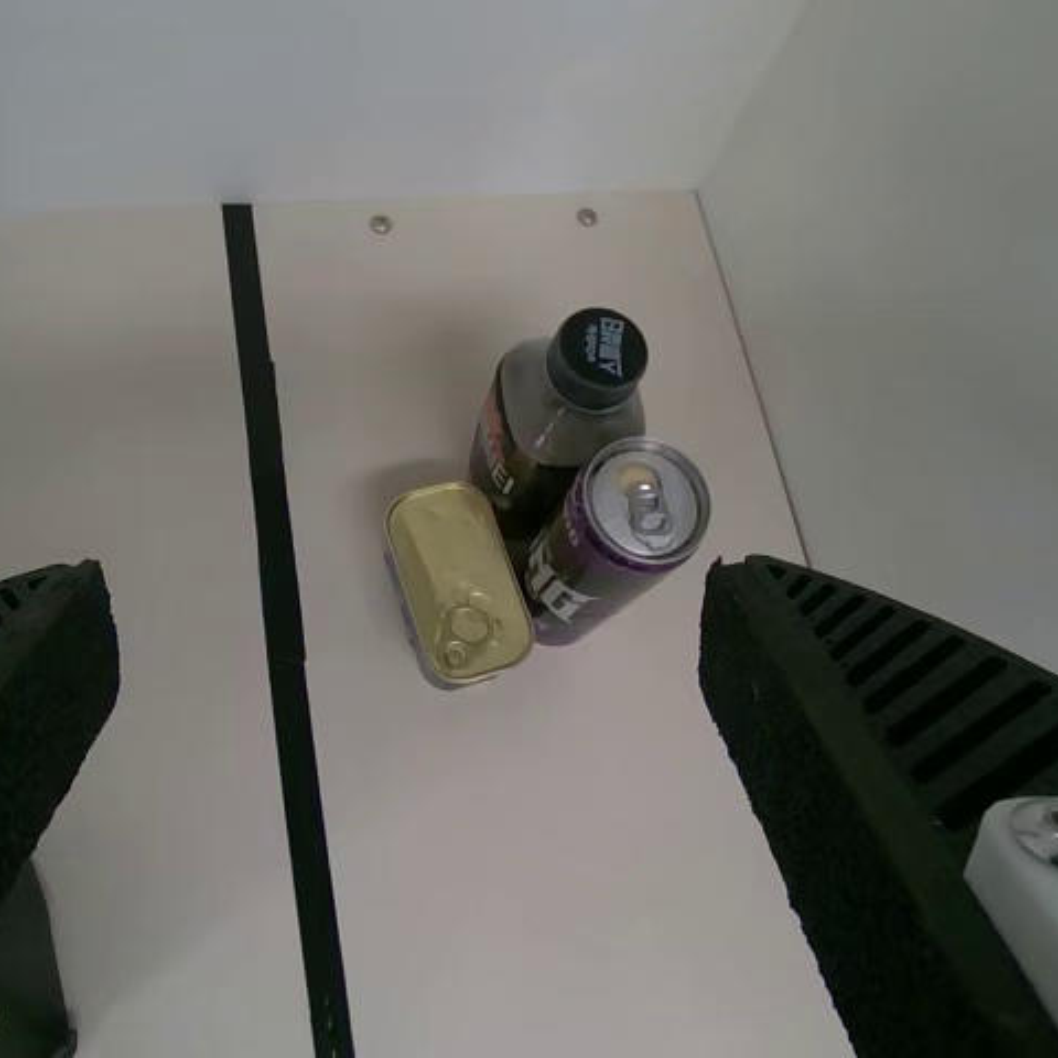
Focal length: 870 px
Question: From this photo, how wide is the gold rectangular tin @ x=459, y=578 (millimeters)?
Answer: 57 millimeters.

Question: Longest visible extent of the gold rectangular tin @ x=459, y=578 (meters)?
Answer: 0.102 meters.

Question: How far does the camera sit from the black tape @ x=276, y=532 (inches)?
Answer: 18.8 inches.

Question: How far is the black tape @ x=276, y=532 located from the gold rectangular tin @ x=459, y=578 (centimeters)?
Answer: 11.2 centimeters.

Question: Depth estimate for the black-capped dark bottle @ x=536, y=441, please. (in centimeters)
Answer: 38.3 centimeters.

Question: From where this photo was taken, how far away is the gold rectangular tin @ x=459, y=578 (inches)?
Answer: 17.1 inches.

